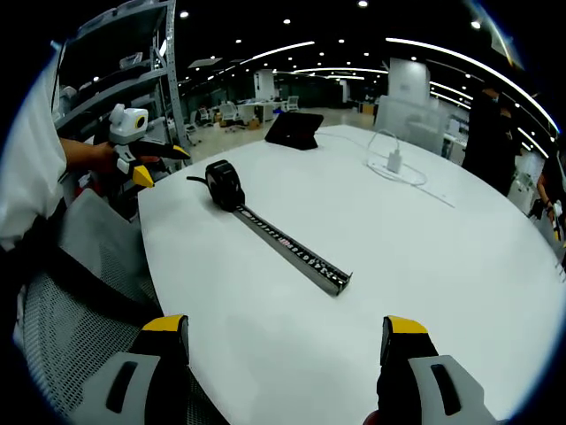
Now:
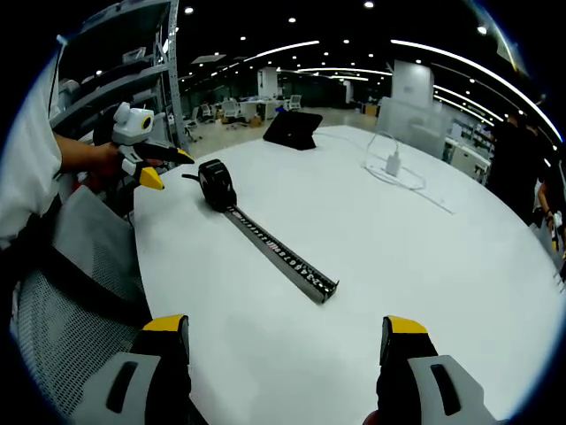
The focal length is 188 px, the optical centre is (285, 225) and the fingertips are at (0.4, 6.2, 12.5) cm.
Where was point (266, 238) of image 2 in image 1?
[278, 235]
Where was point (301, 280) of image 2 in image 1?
[315, 274]
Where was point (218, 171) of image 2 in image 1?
[227, 171]
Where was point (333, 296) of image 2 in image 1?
[347, 288]
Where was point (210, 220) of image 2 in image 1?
[217, 220]
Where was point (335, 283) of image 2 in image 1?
[348, 275]
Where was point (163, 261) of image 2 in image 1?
[169, 261]
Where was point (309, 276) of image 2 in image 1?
[322, 270]
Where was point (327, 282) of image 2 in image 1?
[340, 274]
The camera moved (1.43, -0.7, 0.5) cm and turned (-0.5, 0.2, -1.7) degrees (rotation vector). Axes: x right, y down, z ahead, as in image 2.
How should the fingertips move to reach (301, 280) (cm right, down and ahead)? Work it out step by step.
Match in image 1: (315, 274)
Lens distortion: too large to triangulate
Estimated depth ≈ 21.5 cm
Right of the camera ≈ 1.8 cm
Down from the camera ≈ 6.5 cm
From the fingertips = (right, down, depth) - fingertips = (1.8, 6.5, 21.5) - (0.4, 6.2, 12.5) = (1.4, 0.3, 9.0) cm
Between the fingers? no
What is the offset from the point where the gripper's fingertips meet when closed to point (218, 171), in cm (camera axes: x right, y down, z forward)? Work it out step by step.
Match in image 1: (227, 171)
Lens distortion: small
Without the rotation = (227, 171) rotated by (0.5, -0.2, 1.7) degrees = (228, 167)
Disparity in x = 228 - 218 = 10 px
Pixels from centre = 228 - 285 = -57 px
Depth = (focal length · move right - pixels from centre · move ahead) / disparity = (188 · 1.43 - (-57) · 0.5) / 10 = (268.84 - (-28.5)) / 10 = 297.34 / 10 = 29.7 cm
Right of the camera ≈ -11.5 cm
Down from the camera ≈ -9.3 cm
From the fingertips = (right, down, depth) - fingertips = (-11.5, -9.3, 29.7) - (0.4, 6.2, 12.5) = (-11.9, -15.5, 17.2) cm
Between the fingers? no
